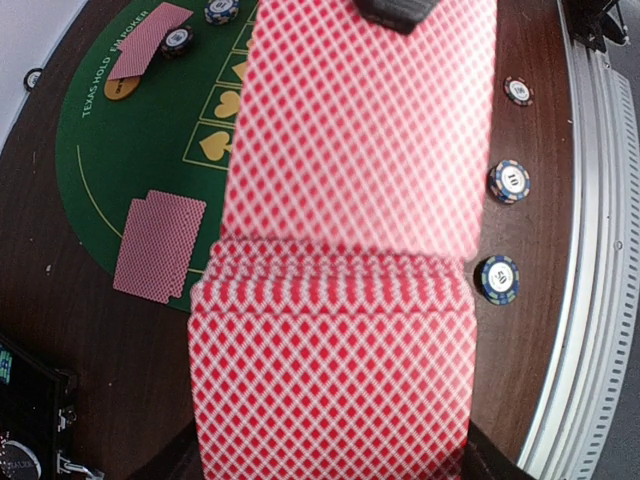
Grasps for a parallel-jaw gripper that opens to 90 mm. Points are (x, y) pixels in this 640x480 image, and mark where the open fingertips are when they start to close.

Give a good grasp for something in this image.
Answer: [[466, 281], [523, 278]]

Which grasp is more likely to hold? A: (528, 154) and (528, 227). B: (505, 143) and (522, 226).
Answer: B

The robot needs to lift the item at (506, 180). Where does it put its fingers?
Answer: [[490, 156], [523, 210]]

